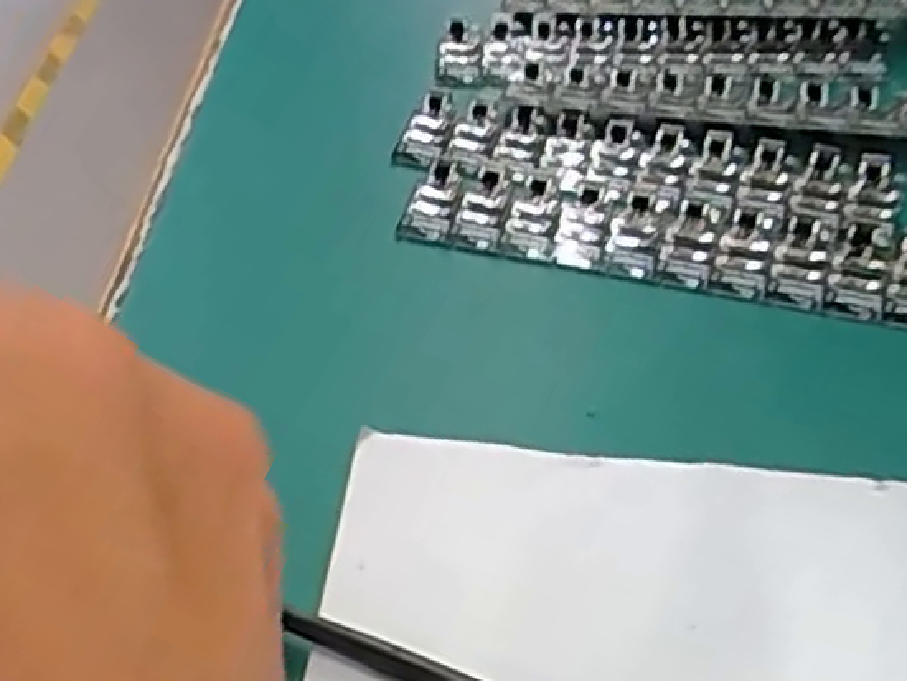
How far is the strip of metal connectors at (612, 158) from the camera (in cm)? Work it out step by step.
Edge pixels: (403, 129), (901, 197)
Actual size ≈ 11.2 cm
Apparent size = √((901 - 403)² + (197 - 129)²) = 503 px
Focal length ≈ 1150 px
Depth = focal length · actual size / apparent size = 1150 · 11.2 / 503 = 25.6 cm
